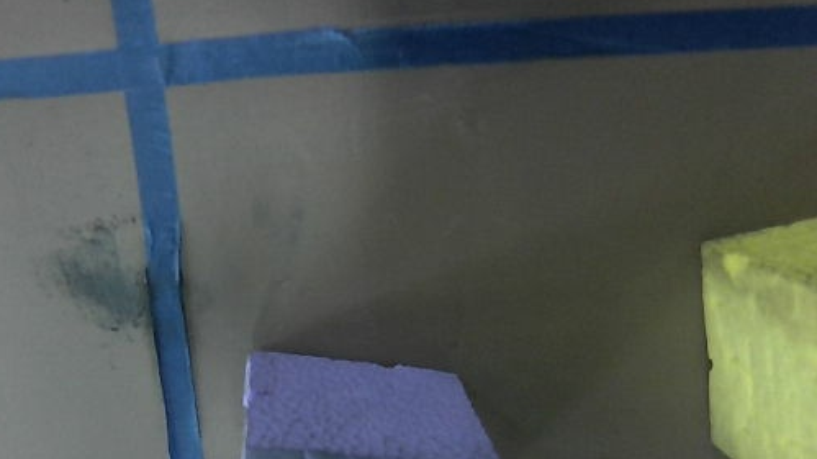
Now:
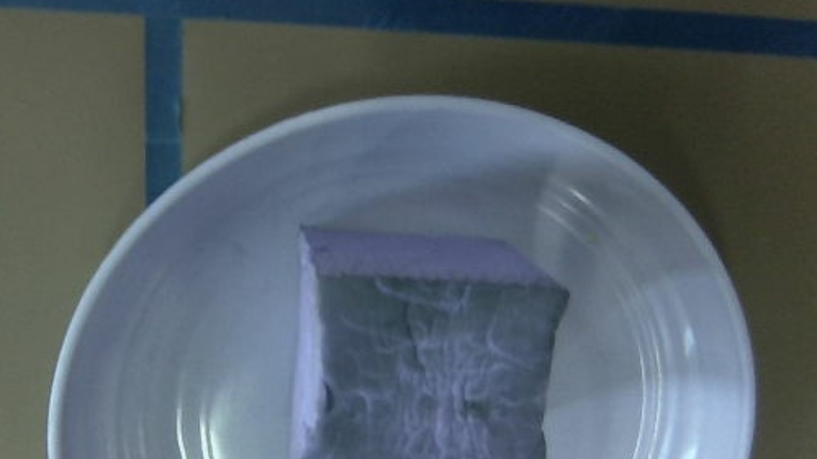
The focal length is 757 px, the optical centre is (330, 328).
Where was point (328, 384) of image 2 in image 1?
moved
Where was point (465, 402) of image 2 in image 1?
moved
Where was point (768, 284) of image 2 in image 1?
out of view
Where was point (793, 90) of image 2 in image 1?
out of view
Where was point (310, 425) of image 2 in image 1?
moved
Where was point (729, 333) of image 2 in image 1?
out of view
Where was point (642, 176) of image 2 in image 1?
out of view
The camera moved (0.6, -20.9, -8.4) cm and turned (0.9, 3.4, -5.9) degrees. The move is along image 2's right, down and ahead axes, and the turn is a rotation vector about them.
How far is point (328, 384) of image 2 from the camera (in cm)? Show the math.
Match in image 1: it moved, so can't triangulate
Depth ≈ 16.8 cm
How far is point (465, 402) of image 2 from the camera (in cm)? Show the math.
Match in image 1: it moved, so can't triangulate
Depth ≈ 17.1 cm
